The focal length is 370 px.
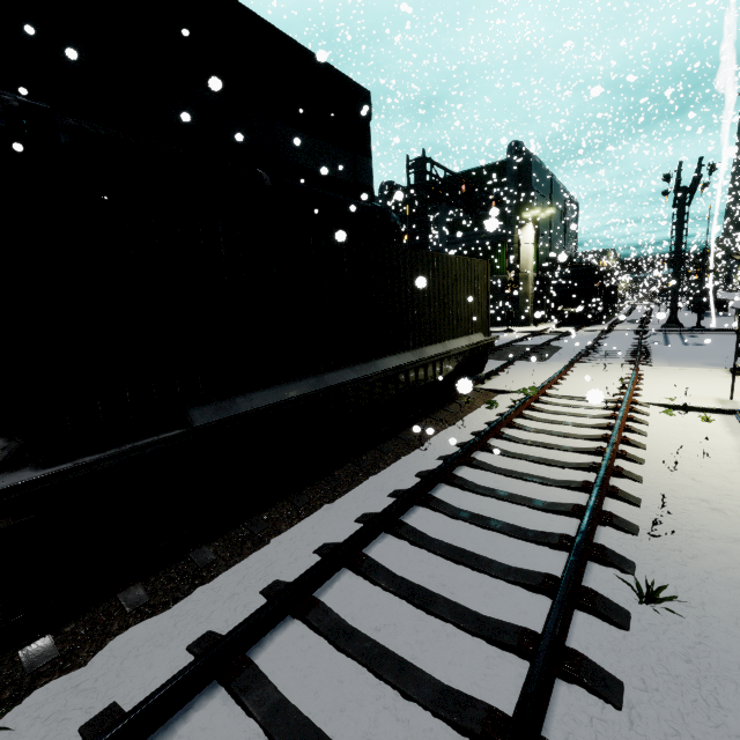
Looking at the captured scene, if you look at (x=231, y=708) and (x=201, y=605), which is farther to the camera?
(x=201, y=605)

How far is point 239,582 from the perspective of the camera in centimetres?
406

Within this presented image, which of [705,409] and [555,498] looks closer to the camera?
[555,498]

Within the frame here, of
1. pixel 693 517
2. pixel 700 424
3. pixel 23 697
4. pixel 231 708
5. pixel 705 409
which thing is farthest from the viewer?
pixel 705 409

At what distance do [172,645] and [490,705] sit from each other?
2.72m

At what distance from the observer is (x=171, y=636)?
344cm

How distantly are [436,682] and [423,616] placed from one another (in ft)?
2.22

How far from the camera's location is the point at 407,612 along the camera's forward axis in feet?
11.4

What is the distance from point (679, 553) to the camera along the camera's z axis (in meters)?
4.12

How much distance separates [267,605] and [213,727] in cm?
83

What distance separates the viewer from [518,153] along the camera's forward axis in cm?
3275

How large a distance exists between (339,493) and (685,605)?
14.0ft

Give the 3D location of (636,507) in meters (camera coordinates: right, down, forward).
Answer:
(3.57, 1.84, 4.96)

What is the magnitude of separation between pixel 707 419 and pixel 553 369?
241 inches

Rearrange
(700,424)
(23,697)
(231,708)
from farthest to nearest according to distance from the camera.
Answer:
(700,424) > (23,697) > (231,708)

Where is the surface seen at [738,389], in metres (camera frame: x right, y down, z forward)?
(9.90, 0.51, 9.95)

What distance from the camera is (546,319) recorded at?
3975 centimetres

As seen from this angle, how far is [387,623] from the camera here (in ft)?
11.0

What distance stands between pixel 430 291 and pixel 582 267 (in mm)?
27399

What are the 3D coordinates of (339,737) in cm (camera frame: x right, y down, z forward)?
(-21, 248, 250)

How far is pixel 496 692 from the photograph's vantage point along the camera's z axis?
8.87 feet

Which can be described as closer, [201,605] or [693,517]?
[201,605]

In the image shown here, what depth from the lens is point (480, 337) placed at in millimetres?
12203
